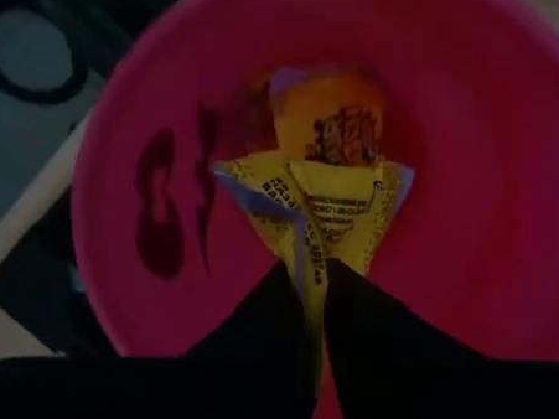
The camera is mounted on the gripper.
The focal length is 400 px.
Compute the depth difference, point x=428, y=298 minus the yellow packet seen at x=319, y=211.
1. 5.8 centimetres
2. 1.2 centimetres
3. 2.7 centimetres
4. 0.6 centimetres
1
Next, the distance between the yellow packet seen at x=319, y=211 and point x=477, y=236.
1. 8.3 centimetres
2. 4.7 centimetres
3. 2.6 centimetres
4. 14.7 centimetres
1
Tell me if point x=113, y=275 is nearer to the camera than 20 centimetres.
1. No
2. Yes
2
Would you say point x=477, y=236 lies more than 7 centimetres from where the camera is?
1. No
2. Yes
2
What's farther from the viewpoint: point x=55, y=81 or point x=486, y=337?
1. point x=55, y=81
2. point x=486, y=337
1
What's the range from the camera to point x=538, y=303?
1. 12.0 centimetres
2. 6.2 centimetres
1
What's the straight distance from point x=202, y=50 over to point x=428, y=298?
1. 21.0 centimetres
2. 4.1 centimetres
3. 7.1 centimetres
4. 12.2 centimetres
4
